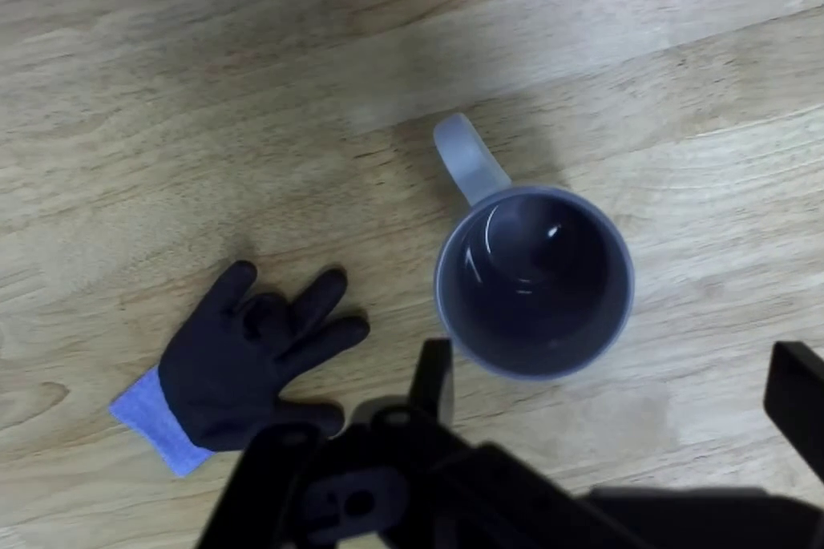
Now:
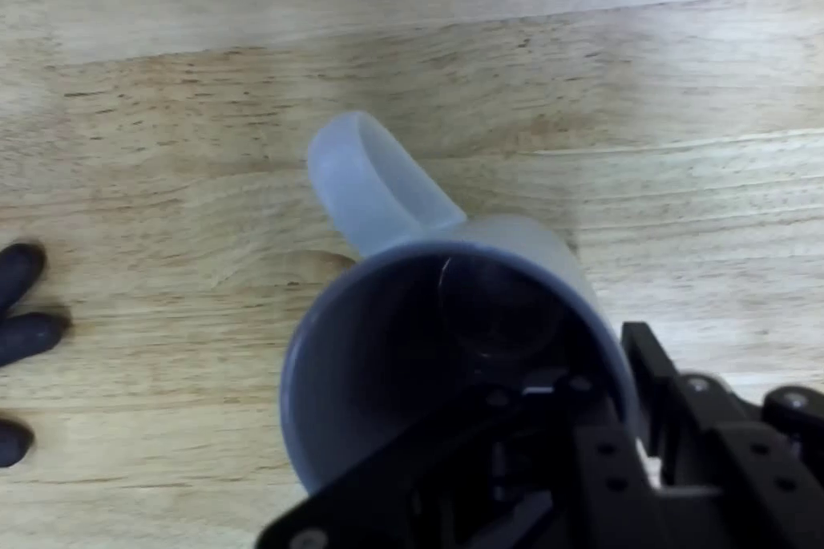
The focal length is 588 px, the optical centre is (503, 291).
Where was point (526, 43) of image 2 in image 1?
[683, 62]
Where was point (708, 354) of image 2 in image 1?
out of view
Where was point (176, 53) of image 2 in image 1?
[434, 113]
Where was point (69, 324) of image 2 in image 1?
[367, 321]
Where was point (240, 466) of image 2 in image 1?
[500, 403]
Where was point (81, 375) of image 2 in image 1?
[377, 358]
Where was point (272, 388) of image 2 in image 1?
hidden
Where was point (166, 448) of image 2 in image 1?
hidden
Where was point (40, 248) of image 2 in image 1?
[342, 271]
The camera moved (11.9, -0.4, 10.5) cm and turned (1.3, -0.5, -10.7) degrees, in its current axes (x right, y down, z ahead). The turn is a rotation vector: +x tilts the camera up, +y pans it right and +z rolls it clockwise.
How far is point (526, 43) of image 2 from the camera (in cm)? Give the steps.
Match in image 1: (683, 62)
Lens distortion: small
Corrected for the turn = (683, 62) rotated by (-1.3, 0.5, 10.7) degrees = (725, 114)
Disparity in x = 725 - 526 = 199 px
Pixels from centre = 725 - 503 = 222 px
Depth = (focal length * move right - pixels from centre * move ahead) / disparity = (588 * 11.9 - 222 * 10.5) / 199 = (6997.2 - 2331) / 199 = 4666.2 / 199 = 23.4 cm
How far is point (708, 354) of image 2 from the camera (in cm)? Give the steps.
Match in image 1: out of view, so can't triangulate
Depth by eye: about 25.9 cm
